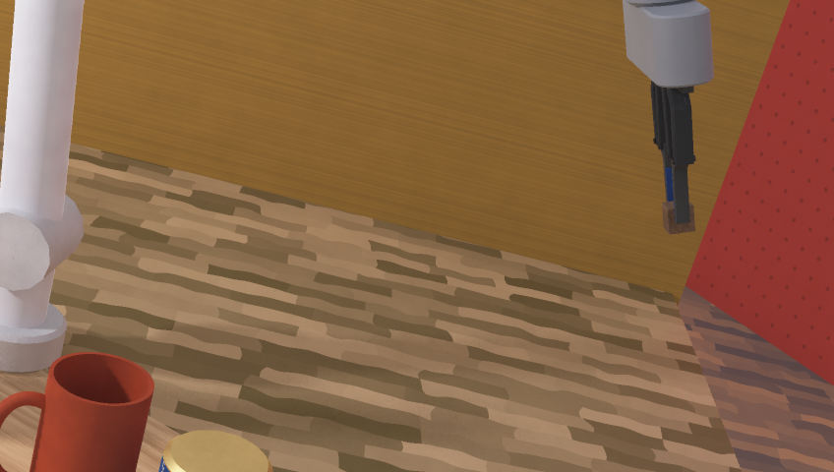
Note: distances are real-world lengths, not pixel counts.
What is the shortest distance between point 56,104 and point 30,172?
0.059 m

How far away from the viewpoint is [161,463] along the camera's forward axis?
0.959 meters

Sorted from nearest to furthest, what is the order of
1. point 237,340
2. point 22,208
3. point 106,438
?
point 106,438 < point 22,208 < point 237,340

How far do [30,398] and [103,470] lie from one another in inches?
2.76

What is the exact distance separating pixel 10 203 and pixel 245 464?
343 mm

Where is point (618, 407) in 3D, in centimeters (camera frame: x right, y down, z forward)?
(20.0, 17.1, 145.4)

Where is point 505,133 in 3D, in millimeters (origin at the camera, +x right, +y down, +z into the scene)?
(103, -120, 1710)

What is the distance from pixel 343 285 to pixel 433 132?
25.6cm

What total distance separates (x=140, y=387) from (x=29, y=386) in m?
0.197

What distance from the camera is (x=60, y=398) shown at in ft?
3.242

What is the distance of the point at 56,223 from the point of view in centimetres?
118.7

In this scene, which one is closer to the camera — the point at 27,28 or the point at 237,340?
the point at 27,28

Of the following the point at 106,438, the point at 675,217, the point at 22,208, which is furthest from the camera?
the point at 22,208

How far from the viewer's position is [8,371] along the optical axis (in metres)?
1.203

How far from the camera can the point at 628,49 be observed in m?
1.110

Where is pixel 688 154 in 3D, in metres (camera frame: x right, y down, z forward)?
(0.197, -0.059, 1.058)

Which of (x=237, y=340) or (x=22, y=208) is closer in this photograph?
(x=22, y=208)

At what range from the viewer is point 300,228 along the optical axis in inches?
65.41

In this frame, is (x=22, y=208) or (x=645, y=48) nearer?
(x=645, y=48)

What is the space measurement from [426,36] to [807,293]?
2301 millimetres

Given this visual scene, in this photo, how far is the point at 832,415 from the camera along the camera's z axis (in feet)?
11.446

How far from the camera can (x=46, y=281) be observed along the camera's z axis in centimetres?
120.7

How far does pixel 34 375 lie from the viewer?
3.991 ft
